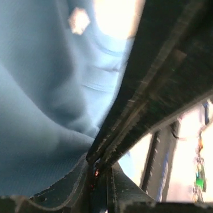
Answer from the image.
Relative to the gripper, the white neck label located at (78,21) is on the left.
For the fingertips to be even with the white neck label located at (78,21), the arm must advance 9.3cm.
